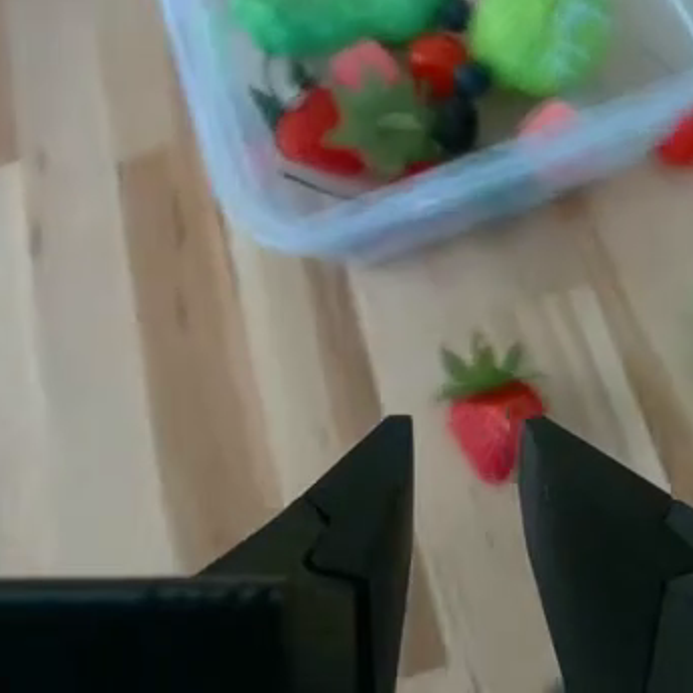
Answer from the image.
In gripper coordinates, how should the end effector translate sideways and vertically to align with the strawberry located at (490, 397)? Right 1.3 cm, down 3.7 cm
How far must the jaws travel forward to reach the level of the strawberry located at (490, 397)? 9.9 cm
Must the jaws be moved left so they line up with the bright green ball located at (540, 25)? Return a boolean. False
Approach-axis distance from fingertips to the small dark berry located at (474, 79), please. 16.4 cm
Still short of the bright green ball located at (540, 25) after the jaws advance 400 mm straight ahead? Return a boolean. False
